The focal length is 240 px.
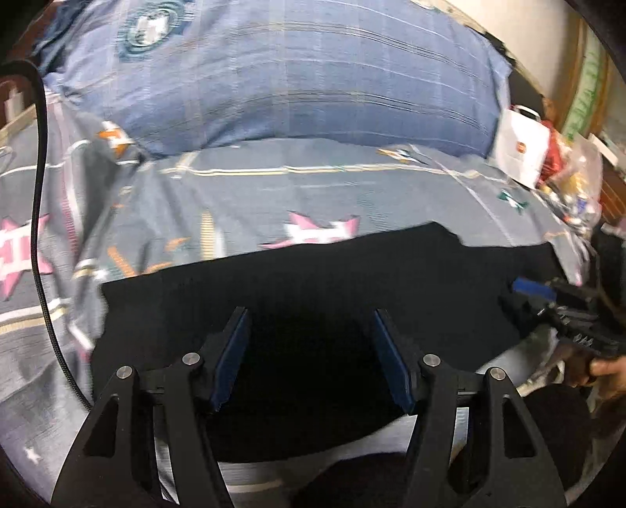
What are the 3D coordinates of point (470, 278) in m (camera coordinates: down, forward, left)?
(0.022, 0.195, -0.155)

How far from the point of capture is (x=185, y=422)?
4.7 cm

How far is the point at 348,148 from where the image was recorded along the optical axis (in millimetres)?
394

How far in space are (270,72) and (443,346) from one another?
46.1 cm

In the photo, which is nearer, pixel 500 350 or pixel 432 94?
pixel 500 350

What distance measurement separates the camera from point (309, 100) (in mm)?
380

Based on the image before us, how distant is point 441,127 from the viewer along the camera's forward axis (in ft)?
1.581

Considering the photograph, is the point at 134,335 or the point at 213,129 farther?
the point at 213,129

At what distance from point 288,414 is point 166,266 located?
14.5 cm

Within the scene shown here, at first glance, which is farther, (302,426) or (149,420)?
(302,426)

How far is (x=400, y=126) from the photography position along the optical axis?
46.1 centimetres

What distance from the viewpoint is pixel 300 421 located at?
114mm

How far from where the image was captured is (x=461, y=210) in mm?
302

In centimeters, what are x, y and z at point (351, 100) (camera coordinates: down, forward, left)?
(-30.9, 40.1, -8.3)

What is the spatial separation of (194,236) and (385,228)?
192mm

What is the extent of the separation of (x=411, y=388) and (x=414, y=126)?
574 mm

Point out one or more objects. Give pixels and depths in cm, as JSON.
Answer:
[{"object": "black pants", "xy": [313, 289], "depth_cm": 16.4}, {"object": "big blue plaid pillow", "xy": [297, 78], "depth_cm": 34.9}, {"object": "star-patterned bedsheet", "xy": [243, 195], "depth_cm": 25.7}]

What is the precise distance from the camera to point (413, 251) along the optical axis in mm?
199
